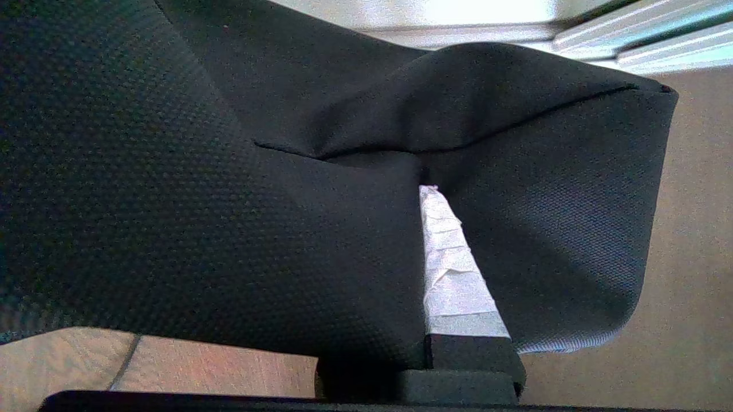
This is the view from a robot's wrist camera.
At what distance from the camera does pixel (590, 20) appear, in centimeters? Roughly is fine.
63 cm from the camera.

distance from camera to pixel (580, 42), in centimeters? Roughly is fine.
Maybe 64 cm.

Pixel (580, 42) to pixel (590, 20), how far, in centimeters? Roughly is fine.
They're about 4 cm apart.

